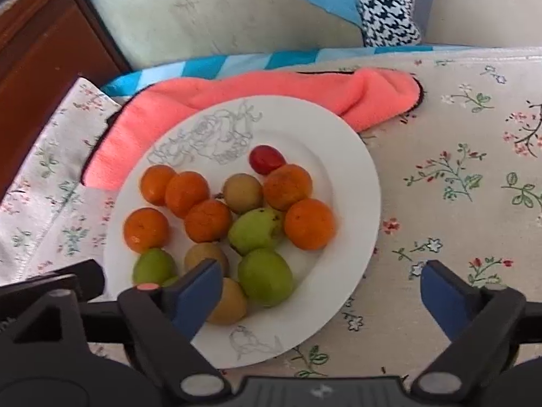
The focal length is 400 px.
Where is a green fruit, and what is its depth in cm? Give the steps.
Pixel: (264, 272)
Opposite edges: (249, 253), (281, 301)
Apparent size = √((281 - 249)² + (301 - 253)²) = 58 px
Real size ≈ 3.3 cm
Distance from the camera = focal length · real size / apparent size = 400 · 3.3 / 58 = 22.8 cm
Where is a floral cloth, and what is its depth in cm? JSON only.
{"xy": [526, 172], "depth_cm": 24.8}
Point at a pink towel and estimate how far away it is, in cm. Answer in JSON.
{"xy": [366, 96], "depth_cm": 30.1}
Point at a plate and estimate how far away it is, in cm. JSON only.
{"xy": [213, 143], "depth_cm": 31.1}
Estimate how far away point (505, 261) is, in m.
0.216
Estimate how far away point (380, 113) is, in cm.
29.5
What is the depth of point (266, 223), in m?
0.237
